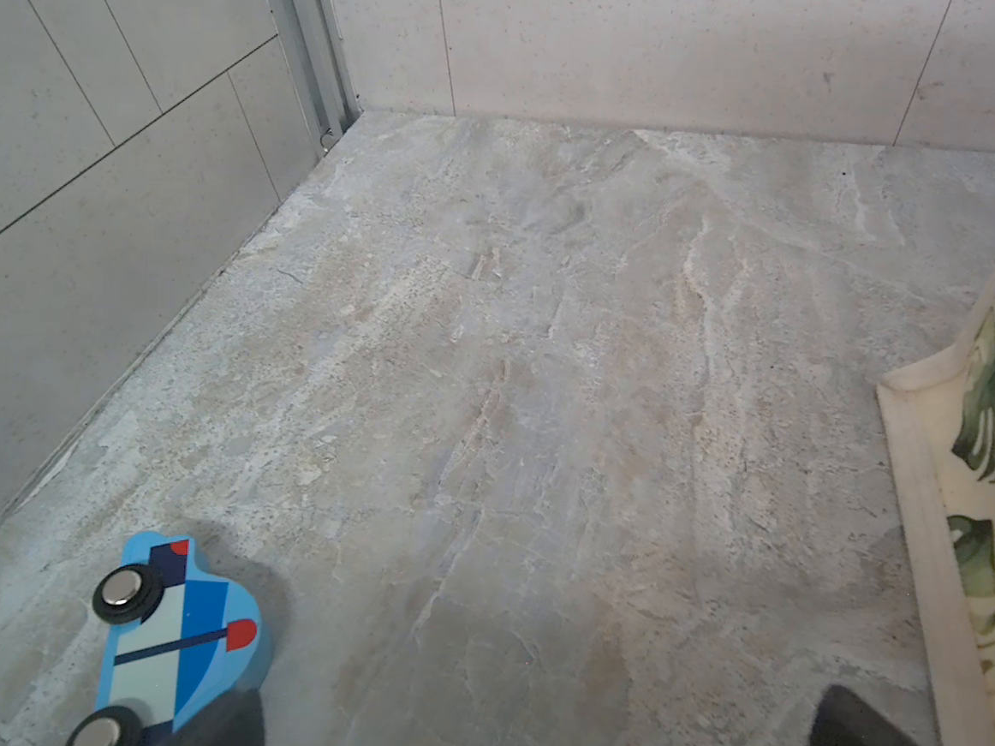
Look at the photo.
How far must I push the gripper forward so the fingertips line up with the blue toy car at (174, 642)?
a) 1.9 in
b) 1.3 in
a

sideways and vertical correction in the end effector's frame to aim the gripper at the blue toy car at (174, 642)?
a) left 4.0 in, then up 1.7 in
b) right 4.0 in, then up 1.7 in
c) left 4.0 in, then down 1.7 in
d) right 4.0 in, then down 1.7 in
c

